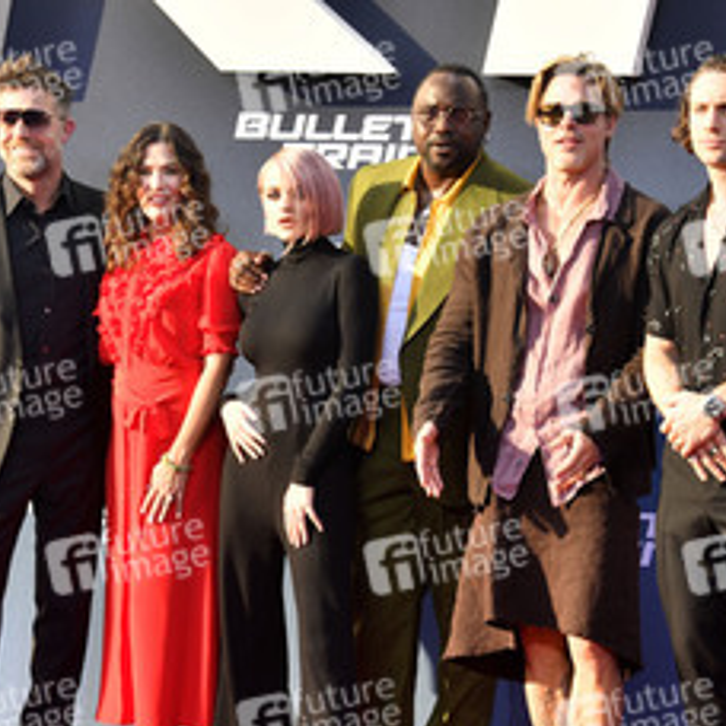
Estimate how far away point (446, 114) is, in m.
8.275
